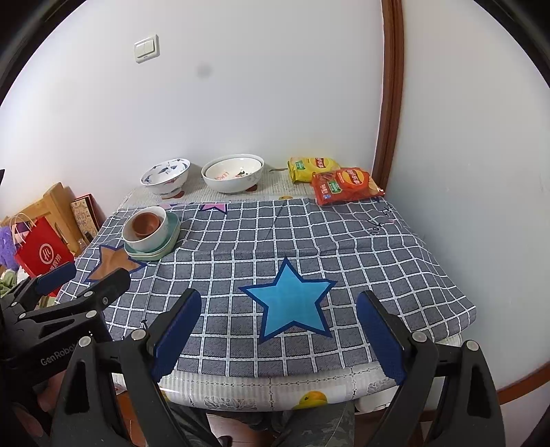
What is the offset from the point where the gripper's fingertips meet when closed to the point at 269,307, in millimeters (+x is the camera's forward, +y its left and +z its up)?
(217, 17, -88)

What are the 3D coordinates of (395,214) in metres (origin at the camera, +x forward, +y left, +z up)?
(0.532, -0.328, 0.055)

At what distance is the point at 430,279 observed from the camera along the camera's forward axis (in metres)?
0.355

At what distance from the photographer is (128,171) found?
26.45 inches

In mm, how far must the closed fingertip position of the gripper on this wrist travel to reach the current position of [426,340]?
89

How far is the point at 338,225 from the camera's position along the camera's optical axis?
0.493 m

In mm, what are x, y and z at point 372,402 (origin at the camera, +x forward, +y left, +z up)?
(247, -158, -282)

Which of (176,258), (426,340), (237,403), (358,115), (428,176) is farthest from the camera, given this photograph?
(358,115)

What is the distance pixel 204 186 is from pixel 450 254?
779 millimetres

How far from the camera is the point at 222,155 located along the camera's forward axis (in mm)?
698

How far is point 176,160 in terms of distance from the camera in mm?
667

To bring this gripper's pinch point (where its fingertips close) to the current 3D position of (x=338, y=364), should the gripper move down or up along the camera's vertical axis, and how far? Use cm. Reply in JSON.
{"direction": "down", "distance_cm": 15.8}

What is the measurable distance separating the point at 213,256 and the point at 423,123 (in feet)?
2.229

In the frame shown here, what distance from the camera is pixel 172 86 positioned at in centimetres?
50.6

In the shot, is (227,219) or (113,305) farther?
(227,219)

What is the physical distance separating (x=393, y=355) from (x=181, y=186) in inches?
29.95

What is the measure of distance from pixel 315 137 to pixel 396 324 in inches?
28.18

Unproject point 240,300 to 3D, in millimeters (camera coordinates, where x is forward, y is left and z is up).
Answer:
(356, 67, -115)

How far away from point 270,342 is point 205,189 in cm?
52.3

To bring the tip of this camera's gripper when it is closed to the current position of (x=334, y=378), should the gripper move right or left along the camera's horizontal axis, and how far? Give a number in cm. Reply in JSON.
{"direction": "right", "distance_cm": 8.1}

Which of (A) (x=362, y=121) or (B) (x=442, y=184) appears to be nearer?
(B) (x=442, y=184)

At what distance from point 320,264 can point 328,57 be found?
0.638 metres

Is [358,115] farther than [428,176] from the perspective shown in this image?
Yes

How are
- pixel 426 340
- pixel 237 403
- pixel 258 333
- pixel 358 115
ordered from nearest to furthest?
pixel 426 340, pixel 237 403, pixel 258 333, pixel 358 115

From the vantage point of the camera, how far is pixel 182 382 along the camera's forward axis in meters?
0.244

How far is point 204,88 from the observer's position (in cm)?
53.4

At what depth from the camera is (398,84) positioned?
48.8 centimetres
